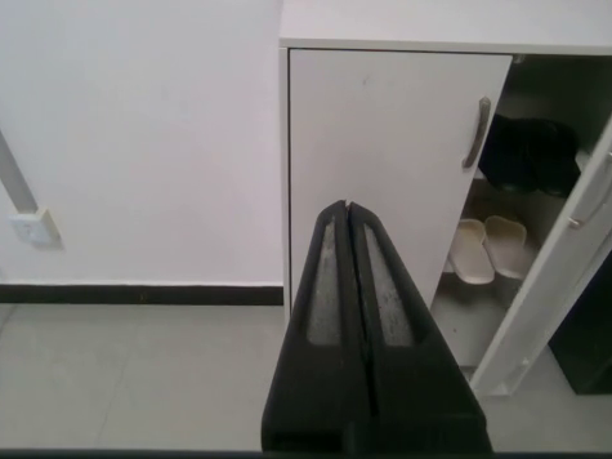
### Could you work out the distance between the black slippers seen at (531,151) and the white slippers seen at (488,249) (mm)?
Looks like 217 millimetres.

### Is the white slippers seen at (488,249) more than 410 millimetres from where the picture was taken?
yes

### At what distance from the camera does the black slippers seen at (531,151) appear (mm)?
About 657 millimetres.

### When you look at this picture and think about how far things are from the camera, which would you say is nearer, the spot at pixel (71,360) or the spot at pixel (257,129)?
Going with the spot at pixel (257,129).

